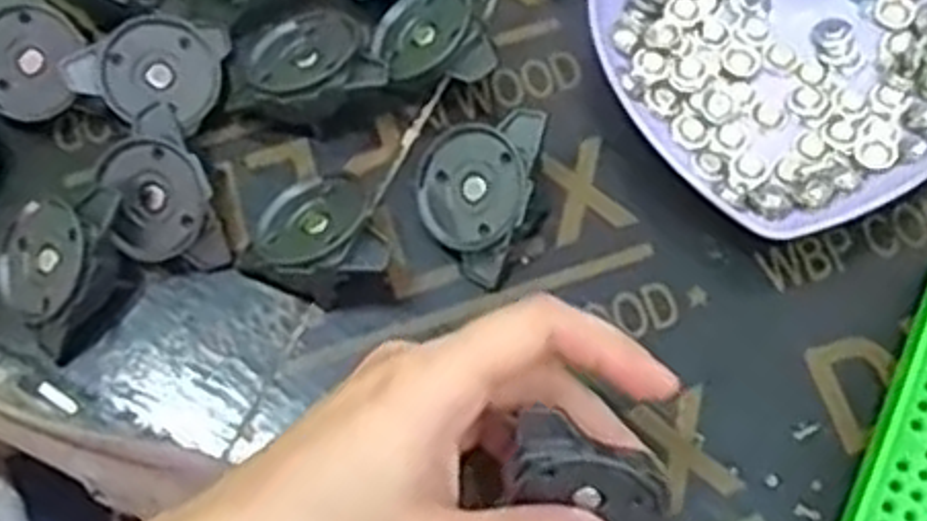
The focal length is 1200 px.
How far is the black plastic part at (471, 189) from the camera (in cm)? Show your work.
Endpoints: (518, 109), (490, 291)
Actual size ≈ 6.6 cm
Size in the image = √((518 - 490)² + (291 - 109)²) = 184 px
Depth = focal length × actual size / size in the image = 1200 × 6.6 / 184 = 43.0 cm
